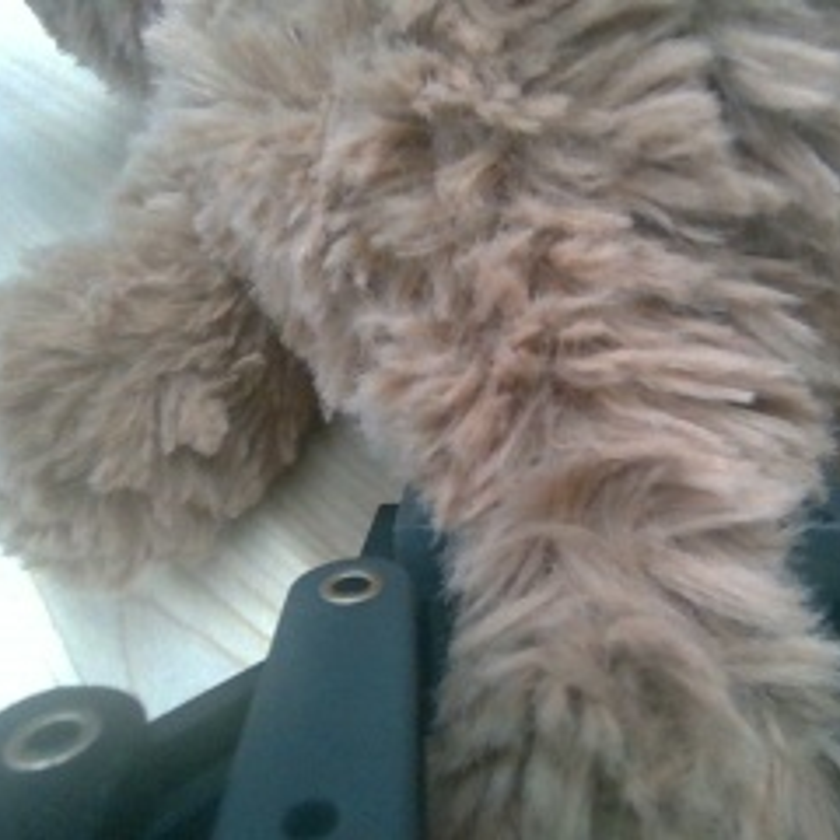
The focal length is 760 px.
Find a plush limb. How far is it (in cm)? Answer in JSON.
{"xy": [120, 393], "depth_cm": 9.9}
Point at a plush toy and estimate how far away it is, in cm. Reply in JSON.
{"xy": [673, 253], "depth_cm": 7.3}
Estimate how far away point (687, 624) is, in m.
0.067
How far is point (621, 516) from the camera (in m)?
0.071
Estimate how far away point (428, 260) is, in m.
0.074
